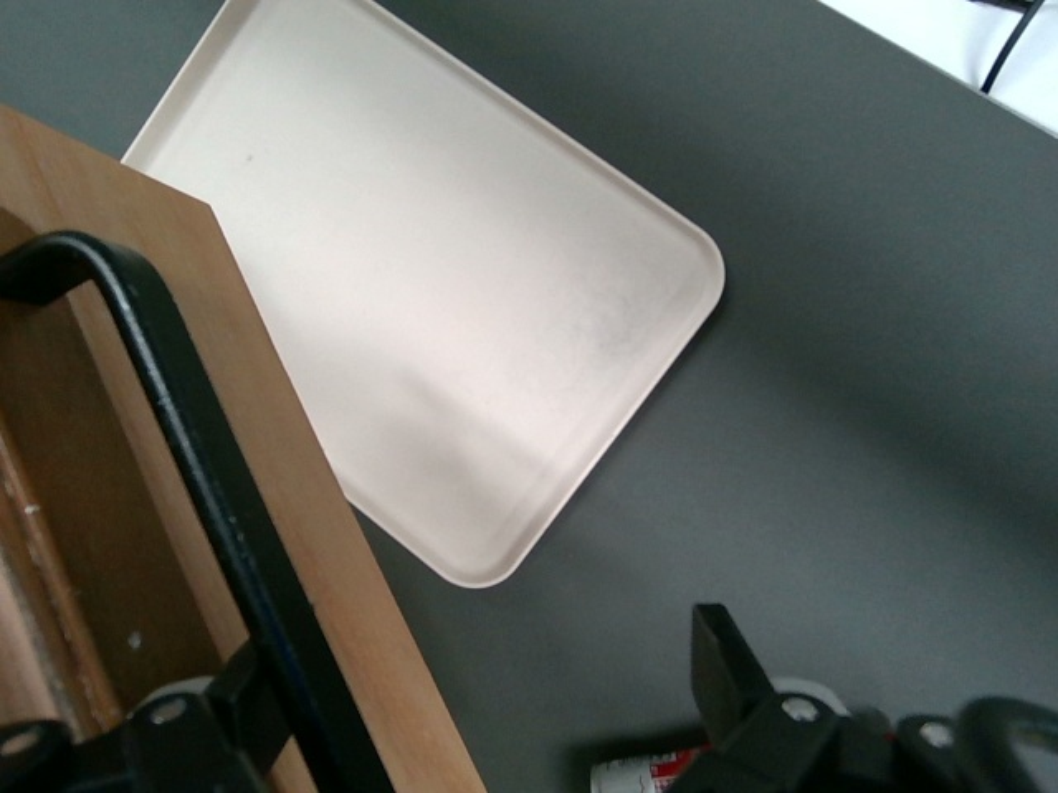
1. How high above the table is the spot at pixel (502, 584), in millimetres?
0
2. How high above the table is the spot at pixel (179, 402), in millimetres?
298
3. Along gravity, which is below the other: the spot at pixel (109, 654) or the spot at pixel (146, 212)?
spot at pixel (146, 212)
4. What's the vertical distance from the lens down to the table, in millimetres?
408
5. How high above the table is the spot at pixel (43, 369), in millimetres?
285
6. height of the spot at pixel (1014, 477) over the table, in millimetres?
0
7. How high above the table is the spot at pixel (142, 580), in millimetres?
282
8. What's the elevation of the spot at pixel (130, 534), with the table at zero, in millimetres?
281
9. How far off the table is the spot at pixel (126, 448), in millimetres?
272
